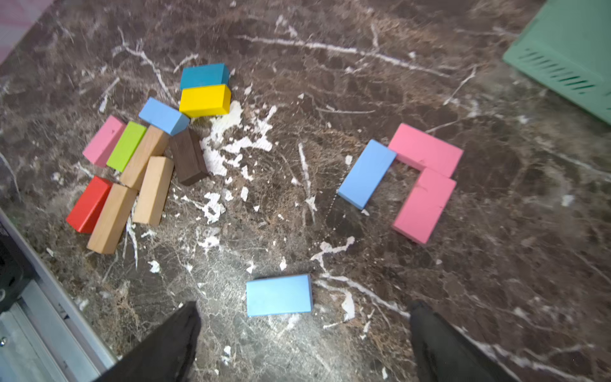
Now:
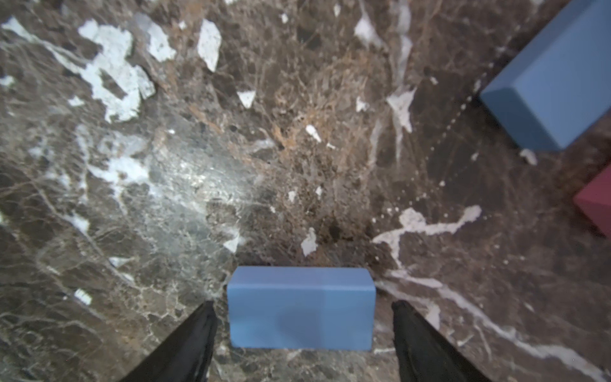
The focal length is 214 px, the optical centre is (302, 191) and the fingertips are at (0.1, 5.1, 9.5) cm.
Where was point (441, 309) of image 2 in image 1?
[352, 294]
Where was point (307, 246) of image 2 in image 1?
[282, 266]
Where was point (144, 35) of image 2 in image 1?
[224, 194]
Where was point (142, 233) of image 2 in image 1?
[213, 269]
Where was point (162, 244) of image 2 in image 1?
[221, 273]
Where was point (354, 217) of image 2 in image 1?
[301, 249]
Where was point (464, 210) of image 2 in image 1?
[347, 239]
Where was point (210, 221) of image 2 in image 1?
[241, 259]
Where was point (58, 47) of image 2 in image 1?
[196, 202]
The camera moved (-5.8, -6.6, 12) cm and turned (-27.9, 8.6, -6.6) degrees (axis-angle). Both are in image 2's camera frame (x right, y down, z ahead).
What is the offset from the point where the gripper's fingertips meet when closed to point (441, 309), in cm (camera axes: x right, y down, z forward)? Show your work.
Same point in image 1: (352, 294)
Lens distortion: small
Without the rotation = (352, 294) rotated by (27.9, -8.6, 6.6) degrees = (310, 185)
Parallax in x = 310 - 441 = -131 px
Pixels from centre = 310 - 302 = 8 px
Depth = (focal length * move right - pixels from centre * move ahead) / parallax = (214 * (-5.8) - 8 * 12) / (-131) = (-1241.2 - 96) / (-131) = -1337.2 / (-131) = 10.2 cm
Right of the camera ~ 6.6 cm
Down from the camera ~ 5.3 cm
Offset = (right, down, depth) - fingertips = (6.6, 5.3, 10.2) - (0.1, 5.1, 9.5) = (6.5, 0.2, 0.7) cm
Would the fingertips close on that exact spot? no
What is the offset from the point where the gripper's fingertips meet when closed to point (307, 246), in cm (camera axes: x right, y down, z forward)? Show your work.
Same point in image 1: (282, 266)
Lens distortion: small, but non-square pixels can throw off triangulation
Depth ~ 9.8 cm
Right of the camera = (x - centre x) * depth / focal length = (307 - 302) * 9.8 / 214 = 0.2 cm
Down from the camera = (y - centre y) * depth / focal length = (246 - 191) * 9.8 / 214 = 2.5 cm
Offset = (right, down, depth) - fingertips = (0.2, 2.5, 9.8) - (0.1, 5.1, 9.5) = (0.1, -2.6, 0.3) cm
Would the fingertips close on that exact spot? no
